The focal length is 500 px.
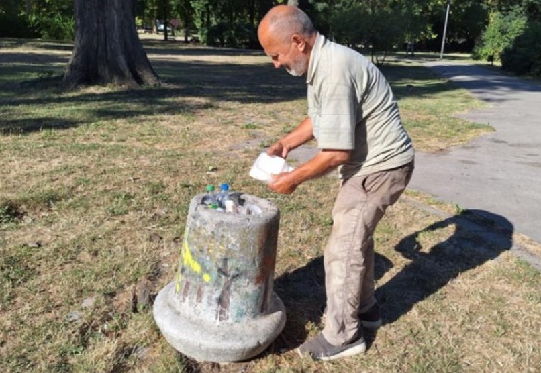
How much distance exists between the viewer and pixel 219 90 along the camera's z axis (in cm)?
1251

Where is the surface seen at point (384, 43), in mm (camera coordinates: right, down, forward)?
(5096, -6348, 22465)

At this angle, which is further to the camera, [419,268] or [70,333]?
[419,268]

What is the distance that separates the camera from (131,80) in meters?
11.4

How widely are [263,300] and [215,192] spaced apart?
0.64 m

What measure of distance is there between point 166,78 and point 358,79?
40.6ft

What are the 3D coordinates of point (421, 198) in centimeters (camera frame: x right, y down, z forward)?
(160, 12, 531)

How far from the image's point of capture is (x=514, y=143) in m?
8.28

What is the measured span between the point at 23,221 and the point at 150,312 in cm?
176

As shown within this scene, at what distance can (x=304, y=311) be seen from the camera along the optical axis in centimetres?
320

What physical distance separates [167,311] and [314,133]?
1209 mm

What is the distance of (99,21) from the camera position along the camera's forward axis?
36.6 ft

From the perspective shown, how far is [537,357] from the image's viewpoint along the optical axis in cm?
282

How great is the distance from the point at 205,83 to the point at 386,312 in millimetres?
11327

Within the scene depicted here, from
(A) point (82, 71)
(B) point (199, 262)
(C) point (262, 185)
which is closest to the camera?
(B) point (199, 262)

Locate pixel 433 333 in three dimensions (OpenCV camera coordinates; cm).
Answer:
(97, 87, 299)

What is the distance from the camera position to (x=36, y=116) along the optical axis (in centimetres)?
798

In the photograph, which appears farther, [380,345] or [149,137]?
[149,137]

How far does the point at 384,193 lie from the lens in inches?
101

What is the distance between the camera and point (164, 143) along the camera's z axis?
686 centimetres

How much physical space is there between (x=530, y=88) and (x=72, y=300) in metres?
18.1

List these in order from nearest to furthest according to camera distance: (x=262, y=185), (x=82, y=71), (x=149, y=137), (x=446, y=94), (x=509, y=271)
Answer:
(x=509, y=271) → (x=262, y=185) → (x=149, y=137) → (x=82, y=71) → (x=446, y=94)

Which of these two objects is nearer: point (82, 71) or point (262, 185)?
point (262, 185)
